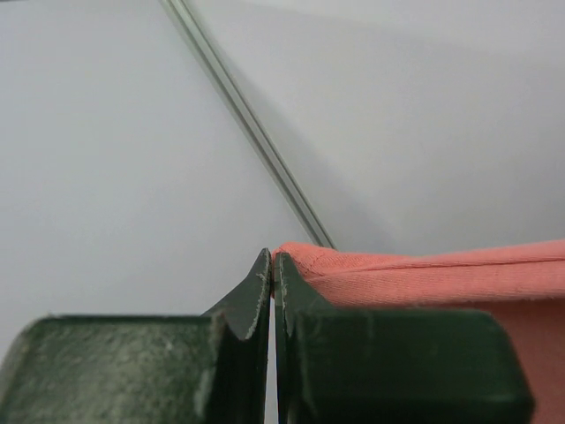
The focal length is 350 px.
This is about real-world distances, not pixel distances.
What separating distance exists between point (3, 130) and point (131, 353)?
22.21 inches

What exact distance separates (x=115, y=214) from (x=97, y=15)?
304mm

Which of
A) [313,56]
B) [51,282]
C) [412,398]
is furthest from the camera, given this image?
[313,56]

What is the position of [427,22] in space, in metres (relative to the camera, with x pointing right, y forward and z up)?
(0.213, 0.506, 0.282)

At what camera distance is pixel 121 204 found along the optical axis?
1.723ft

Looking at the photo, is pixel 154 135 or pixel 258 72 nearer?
pixel 154 135

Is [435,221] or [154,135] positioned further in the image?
[435,221]

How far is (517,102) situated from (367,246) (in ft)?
1.264

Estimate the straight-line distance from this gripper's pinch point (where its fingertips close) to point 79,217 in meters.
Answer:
0.451

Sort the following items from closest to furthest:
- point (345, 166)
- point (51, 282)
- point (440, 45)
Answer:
point (51, 282) → point (440, 45) → point (345, 166)

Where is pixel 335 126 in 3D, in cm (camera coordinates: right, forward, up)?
(9.5, 63.7, 16.0)

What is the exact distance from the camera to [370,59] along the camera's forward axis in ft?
1.829

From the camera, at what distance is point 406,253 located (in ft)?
2.458

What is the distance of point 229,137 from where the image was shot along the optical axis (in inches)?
25.25

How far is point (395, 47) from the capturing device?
537 mm

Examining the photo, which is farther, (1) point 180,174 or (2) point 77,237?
(1) point 180,174

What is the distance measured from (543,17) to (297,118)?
1.263ft

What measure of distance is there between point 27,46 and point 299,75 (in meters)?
0.403

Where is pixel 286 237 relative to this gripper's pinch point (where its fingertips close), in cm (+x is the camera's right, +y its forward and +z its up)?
(1.0, 55.8, -2.9)

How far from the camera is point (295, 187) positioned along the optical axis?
71.9cm

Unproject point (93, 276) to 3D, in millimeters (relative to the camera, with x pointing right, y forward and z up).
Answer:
(-276, 500, -91)

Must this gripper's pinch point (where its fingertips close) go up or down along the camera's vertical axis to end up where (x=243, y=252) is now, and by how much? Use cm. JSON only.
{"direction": "down", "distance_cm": 5.2}

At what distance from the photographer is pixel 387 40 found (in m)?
0.535

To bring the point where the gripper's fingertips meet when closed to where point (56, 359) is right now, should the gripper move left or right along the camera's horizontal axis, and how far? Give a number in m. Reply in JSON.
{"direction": "left", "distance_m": 0.017}

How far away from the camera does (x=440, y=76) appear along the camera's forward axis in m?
0.540

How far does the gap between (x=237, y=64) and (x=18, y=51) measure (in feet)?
1.069

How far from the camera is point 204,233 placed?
1.967 feet
